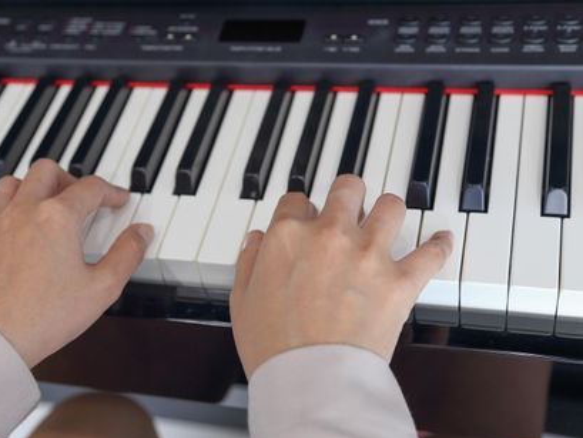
The distance from the camera to the white key at (x=532, y=233) is 73.9 centimeters.
From the viewpoint of this photo, the black key at (x=559, y=153) is 76.6 centimeters away.
Between the spot at (x=511, y=150) and the spot at (x=144, y=380), the nearer to the camera turns out to be the spot at (x=511, y=150).
A string stretched from the white key at (x=532, y=233) to the black key at (x=559, y=153) would measure 5.5 centimeters.
The depth at the spot at (x=231, y=184) is 80.2 centimeters.
